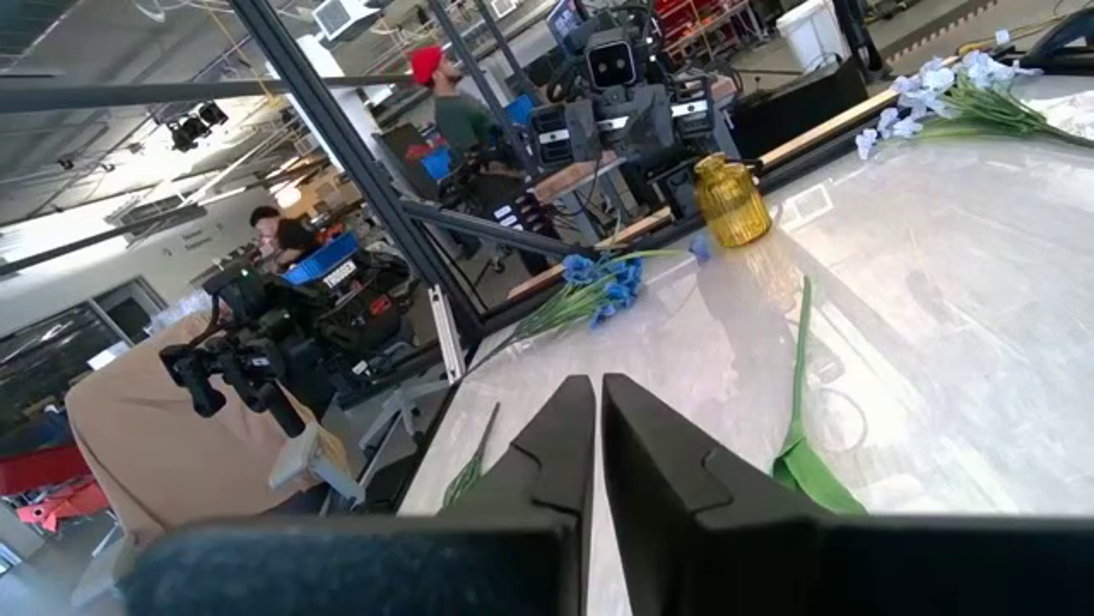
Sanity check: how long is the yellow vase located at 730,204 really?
Somewhere around 9.3 centimetres.
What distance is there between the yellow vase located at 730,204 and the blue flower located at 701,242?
About 6.8 centimetres apart.
